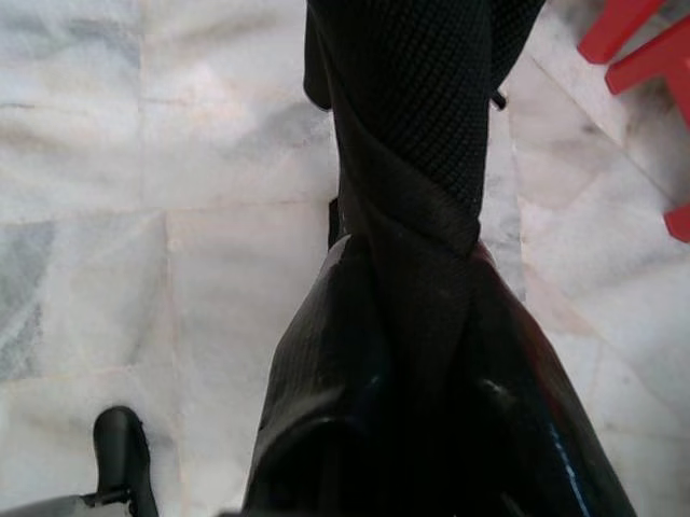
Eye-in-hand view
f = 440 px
So how far is the point at 179,299 from the point at 176,223? Answer in cm. Answer in a sentence.
They're about 12.4 cm apart.

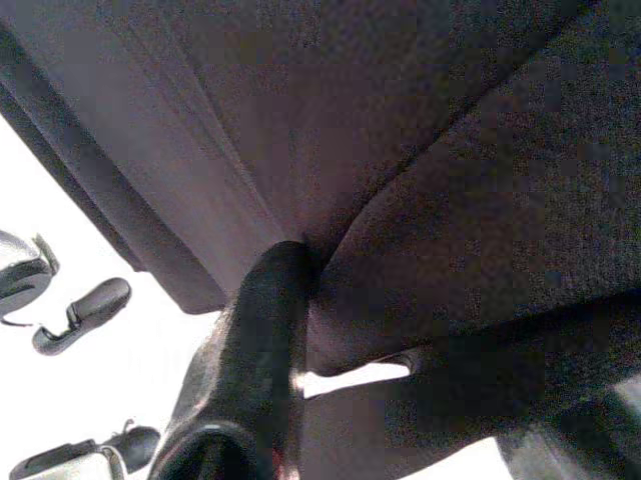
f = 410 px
So how far is the point at 292,282 from the point at 402,174? Answer in cm. Answer in a sentence.
They're about 2.7 cm apart.

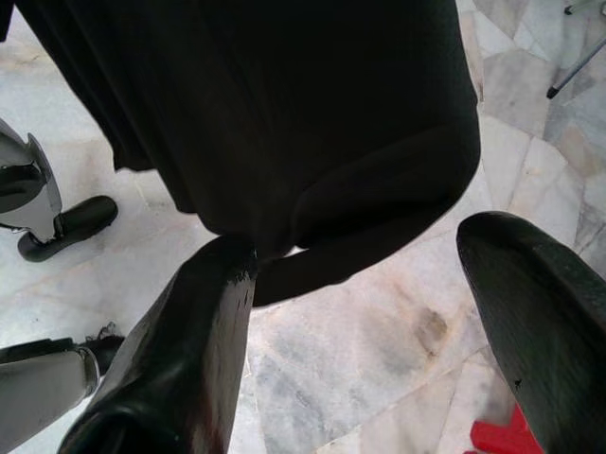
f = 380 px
So how far is the point at 153,252 from the point at 497,230? Answer in cm. Answer in a sentence.
They're about 75.4 cm apart.

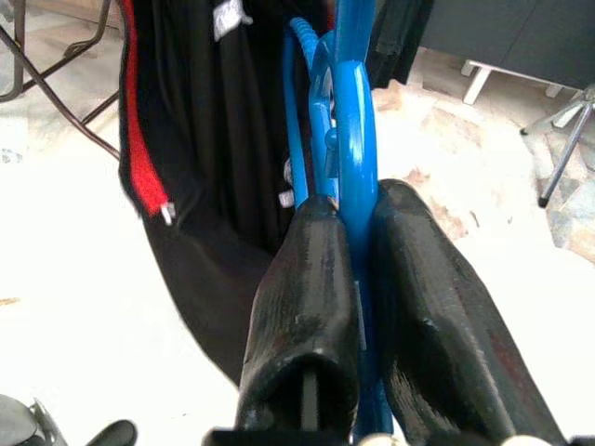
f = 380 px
So how far is the point at 432,183 from the point at 365,37? Answer in cm. Answer in a sentence.
They're about 126.1 cm apart.

